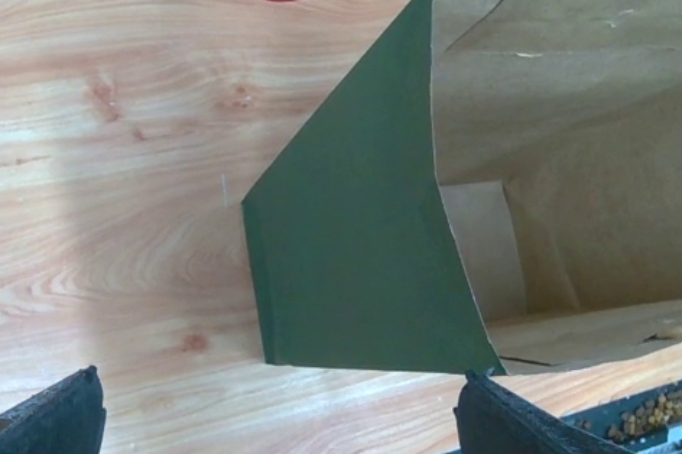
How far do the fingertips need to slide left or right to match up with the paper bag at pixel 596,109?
Right 0.164 meters.
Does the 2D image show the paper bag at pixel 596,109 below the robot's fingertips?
No.
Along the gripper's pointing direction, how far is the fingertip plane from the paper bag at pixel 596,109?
0.207 meters.
